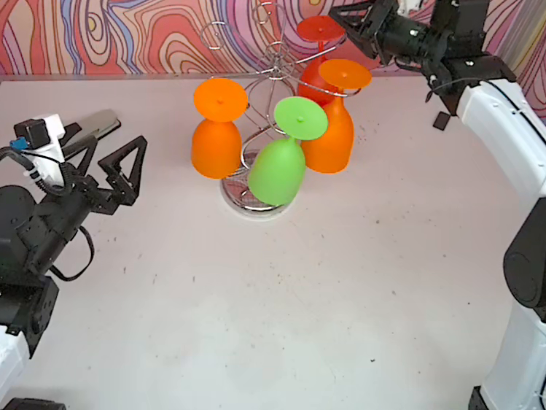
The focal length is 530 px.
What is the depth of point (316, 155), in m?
0.843
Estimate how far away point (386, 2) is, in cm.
76.2
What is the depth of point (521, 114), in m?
0.602
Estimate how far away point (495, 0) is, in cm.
114.0
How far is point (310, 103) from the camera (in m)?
0.754
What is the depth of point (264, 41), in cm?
122.3
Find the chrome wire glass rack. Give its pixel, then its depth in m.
(261, 29), 1.199 m
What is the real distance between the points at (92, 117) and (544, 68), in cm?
96.3
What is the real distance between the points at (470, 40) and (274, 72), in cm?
26.9
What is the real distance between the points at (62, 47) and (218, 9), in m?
0.367
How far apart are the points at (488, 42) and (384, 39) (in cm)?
60.6
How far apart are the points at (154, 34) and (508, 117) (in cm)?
78.9
